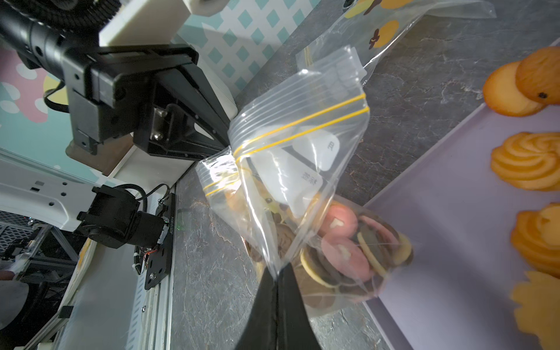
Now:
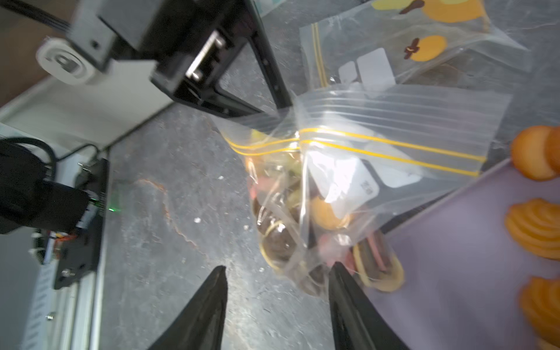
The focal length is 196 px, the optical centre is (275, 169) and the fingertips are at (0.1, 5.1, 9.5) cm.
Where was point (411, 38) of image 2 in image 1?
[373, 31]
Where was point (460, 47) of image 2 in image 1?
[410, 23]
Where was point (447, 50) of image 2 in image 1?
[400, 29]
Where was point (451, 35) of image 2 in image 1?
[403, 16]
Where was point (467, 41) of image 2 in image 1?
[415, 15]
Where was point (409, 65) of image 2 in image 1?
[373, 53]
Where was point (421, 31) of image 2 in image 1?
[380, 22]
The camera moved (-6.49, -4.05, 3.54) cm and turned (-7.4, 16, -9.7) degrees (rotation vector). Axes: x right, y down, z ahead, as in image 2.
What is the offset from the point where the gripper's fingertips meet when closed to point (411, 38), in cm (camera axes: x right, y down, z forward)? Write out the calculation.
Match in image 1: (373, 31)
Lens distortion: small
With the camera's turn undone = (373, 31) rotated by (7.4, -16, 9.7) degrees = (340, 23)
Disparity in x = 340 - 411 = -71 px
Pixels from centre = 340 - 275 = 65 px
Depth = (focal length * move right - pixels from centre * move ahead) / disparity = (196 * (-6.49) - 65 * 3.54) / (-71) = (-1272.04 - 230.1) / (-71) = -1502.14 / (-71) = 21.2 cm
Right of the camera ~ 14.8 cm
Down from the camera ~ -13.2 cm
From the fingertips = (right, down, depth) - fingertips = (14.8, -13.2, 21.2) - (0.1, 5.1, 9.5) = (14.7, -18.3, 11.7) cm
Would closing now pinch that exact spot? no
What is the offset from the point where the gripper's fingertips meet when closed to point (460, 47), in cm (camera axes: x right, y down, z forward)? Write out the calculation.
Match in image 1: (410, 23)
Lens distortion: small
With the camera's turn undone = (410, 23) rotated by (7.4, -16, 9.7) degrees = (371, 27)
Disparity in x = 371 - 460 = -89 px
Pixels from centre = 371 - 275 = 96 px
Depth = (focal length * move right - pixels from centre * move ahead) / disparity = (196 * (-6.49) - 96 * 3.54) / (-89) = (-1272.04 - 339.84) / (-89) = -1611.88 / (-89) = 18.1 cm
Right of the camera ~ 17.2 cm
Down from the camera ~ -10.5 cm
From the fingertips = (right, down, depth) - fingertips = (17.2, -10.5, 18.1) - (0.1, 5.1, 9.5) = (17.1, -15.6, 8.6) cm
Would closing now pinch that exact spot? no
